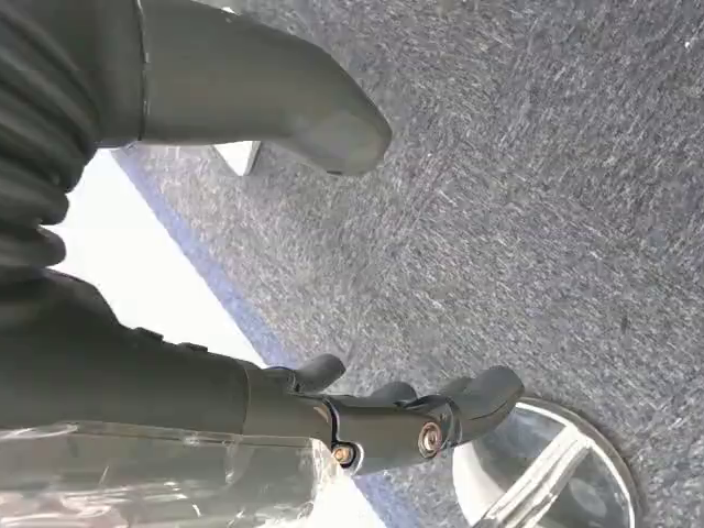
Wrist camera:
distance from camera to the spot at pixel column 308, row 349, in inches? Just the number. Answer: 46.8
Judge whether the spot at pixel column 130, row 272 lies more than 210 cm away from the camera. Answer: no
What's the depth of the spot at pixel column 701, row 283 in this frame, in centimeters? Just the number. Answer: 59.7
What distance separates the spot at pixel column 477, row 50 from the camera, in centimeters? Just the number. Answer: 77.8
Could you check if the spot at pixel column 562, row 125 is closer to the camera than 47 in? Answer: yes
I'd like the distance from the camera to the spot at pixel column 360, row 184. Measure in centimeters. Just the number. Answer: 99.9
